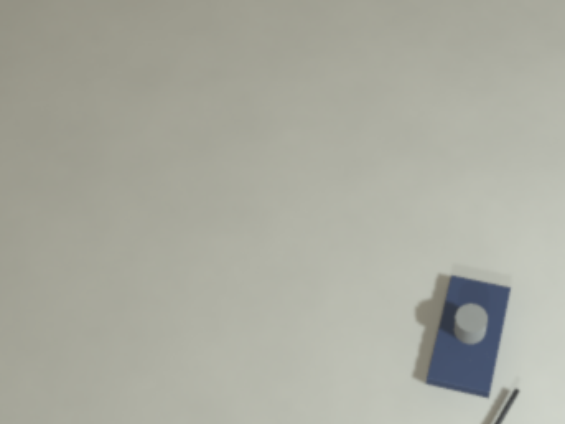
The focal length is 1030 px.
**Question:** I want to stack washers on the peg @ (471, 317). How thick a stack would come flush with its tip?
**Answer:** around 0.8 inches

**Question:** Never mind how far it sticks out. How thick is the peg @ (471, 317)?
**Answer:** around 1.0 inches

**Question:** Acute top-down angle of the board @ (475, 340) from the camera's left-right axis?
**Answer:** around 73 degrees

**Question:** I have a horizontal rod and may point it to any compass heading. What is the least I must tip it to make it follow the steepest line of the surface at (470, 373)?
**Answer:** around 0 degrees

